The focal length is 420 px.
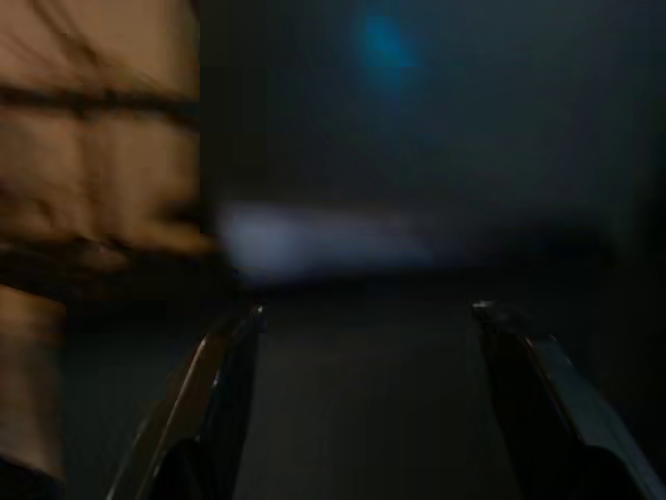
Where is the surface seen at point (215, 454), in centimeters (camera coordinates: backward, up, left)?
(-7.4, -3.7, 2.0)

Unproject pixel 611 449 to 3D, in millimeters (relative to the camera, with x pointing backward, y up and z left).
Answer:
(-65, -32, -43)

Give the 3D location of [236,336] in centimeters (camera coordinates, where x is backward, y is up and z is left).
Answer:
(-8.6, -1.9, 1.9)

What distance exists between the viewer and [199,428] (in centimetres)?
6.9

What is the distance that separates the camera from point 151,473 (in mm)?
63

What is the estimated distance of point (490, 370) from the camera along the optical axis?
9.9cm

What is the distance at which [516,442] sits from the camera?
0.09 metres

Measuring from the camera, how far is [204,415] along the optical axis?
0.231 ft

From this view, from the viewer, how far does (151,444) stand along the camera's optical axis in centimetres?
6.5

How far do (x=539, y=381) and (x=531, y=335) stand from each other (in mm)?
11

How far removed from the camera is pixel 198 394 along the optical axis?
0.07m

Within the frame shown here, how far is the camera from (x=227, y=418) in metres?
0.08

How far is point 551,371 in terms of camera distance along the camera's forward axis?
7.7 centimetres
